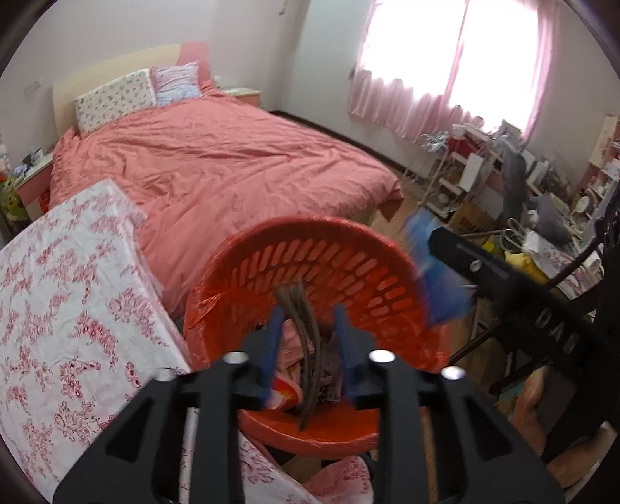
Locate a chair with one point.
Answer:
[515, 185]

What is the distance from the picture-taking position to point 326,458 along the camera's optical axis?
138mm

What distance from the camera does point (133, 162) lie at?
2.639 feet

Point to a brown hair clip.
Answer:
(306, 342)

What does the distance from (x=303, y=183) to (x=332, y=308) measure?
53.0cm

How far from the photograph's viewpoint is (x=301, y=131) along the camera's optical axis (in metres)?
1.225

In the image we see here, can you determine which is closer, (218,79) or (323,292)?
(323,292)

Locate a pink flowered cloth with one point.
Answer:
(59,310)

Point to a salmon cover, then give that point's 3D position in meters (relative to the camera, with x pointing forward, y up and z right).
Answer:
[216, 162], at (0.866, 0.367, -0.372)

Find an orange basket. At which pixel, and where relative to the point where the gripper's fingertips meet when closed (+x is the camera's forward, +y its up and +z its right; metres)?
(341, 263), offset (0.225, 0.020, 0.049)

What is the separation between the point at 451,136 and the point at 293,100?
200.8cm

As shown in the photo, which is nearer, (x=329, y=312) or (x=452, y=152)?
(x=329, y=312)

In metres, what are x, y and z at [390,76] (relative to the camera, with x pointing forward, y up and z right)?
(1.720, 1.678, 0.771)

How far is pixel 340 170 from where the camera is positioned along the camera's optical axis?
3.094 ft

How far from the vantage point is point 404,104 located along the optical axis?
5.810 ft

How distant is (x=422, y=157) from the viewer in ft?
6.407

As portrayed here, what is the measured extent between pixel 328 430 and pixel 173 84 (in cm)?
228.7

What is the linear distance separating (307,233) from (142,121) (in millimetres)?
1651

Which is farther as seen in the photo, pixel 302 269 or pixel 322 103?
pixel 322 103

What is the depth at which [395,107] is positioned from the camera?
6.174 feet

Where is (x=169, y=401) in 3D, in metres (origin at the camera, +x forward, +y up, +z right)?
(0.052, -0.044, -0.042)

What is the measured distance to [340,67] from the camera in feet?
6.533
